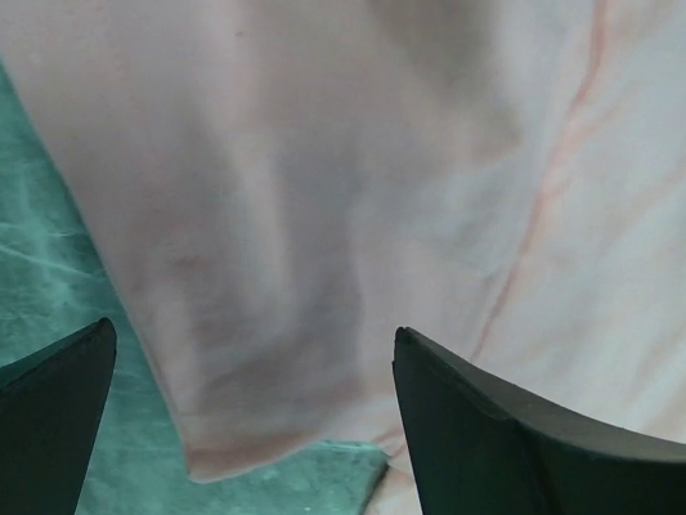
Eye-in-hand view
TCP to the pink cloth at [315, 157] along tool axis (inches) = 1.7
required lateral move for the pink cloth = right
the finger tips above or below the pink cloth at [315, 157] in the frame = below
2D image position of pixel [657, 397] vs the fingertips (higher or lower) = lower
